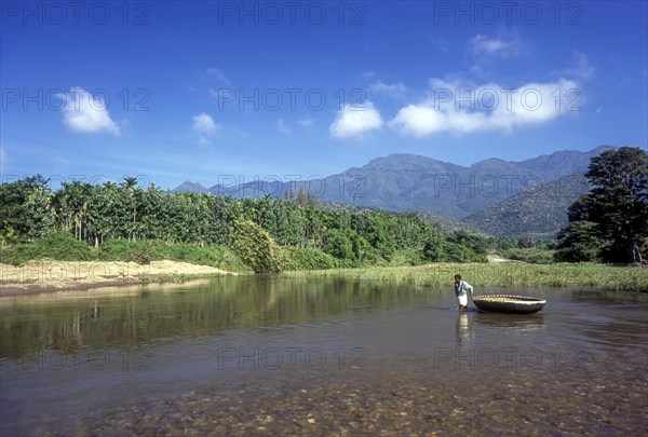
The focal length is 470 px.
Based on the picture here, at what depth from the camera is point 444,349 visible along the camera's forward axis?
15.6m

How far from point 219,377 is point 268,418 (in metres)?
3.44

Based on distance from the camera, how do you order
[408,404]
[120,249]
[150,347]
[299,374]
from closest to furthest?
[408,404], [299,374], [150,347], [120,249]

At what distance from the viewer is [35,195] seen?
63.7m

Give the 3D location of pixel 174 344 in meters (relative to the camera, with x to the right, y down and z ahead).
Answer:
(-5.23, 4.42, 16.55)

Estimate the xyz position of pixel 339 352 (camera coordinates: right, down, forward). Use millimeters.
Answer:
(506, 4326, 15297)

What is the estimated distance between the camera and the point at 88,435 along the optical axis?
27.8 feet

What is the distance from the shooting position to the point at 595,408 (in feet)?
32.4

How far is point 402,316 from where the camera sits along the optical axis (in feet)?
75.7

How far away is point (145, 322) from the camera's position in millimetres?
21344

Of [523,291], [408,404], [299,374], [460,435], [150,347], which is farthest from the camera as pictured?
[523,291]

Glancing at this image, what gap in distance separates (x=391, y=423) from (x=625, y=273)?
35.2 meters

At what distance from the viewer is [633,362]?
13.6m

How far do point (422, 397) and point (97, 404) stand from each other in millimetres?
7110

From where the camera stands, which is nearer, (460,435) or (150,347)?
(460,435)

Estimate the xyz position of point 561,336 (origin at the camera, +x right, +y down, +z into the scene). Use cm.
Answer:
(882, 438, 1761)

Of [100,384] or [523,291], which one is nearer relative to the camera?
[100,384]

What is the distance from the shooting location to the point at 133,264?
51938 millimetres

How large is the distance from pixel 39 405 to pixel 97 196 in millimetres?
62903

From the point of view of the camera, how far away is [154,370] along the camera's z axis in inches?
514

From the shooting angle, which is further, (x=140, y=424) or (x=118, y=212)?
(x=118, y=212)

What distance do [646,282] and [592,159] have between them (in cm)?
3619

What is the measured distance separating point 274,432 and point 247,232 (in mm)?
67030
